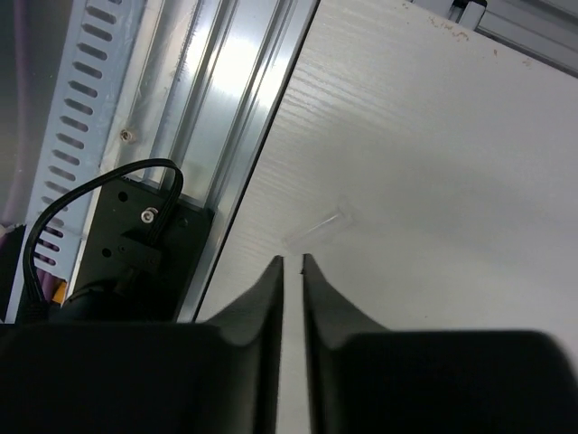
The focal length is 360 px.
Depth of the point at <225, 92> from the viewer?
~20.8 cm

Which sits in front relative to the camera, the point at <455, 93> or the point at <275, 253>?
The point at <455, 93>

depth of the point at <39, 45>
~20.9 cm

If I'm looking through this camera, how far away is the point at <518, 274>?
~22.3 cm

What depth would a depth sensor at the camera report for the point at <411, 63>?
~19.8 cm

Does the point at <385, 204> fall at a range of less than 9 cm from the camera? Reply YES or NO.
NO

